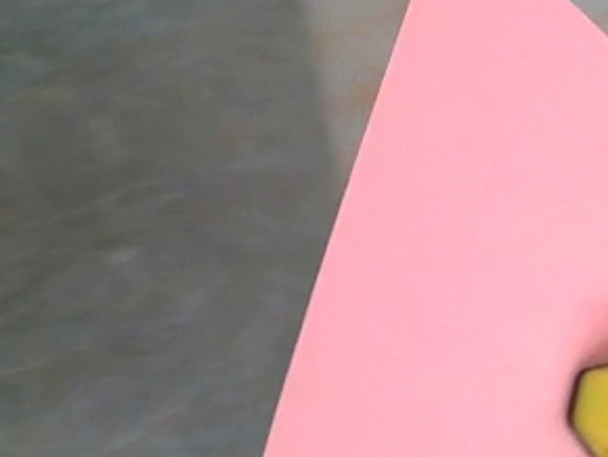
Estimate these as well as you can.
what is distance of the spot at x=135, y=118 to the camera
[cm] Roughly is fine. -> Seen from the camera, the spot at x=135, y=118 lies at a depth of 49 centimeters.
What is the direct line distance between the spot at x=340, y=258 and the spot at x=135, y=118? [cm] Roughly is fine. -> The 3D distance between the spot at x=340, y=258 and the spot at x=135, y=118 comes to 35 centimeters.
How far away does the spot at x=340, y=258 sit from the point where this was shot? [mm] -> The z-distance from the camera to the spot at x=340, y=258 is 158 millimeters.
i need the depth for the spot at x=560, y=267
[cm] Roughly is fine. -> The estimated depth of the spot at x=560, y=267 from the camera is 21 centimeters.
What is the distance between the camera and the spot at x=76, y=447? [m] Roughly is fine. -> Seen from the camera, the spot at x=76, y=447 lies at a depth of 0.37 meters.
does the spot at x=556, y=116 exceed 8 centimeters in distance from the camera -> yep
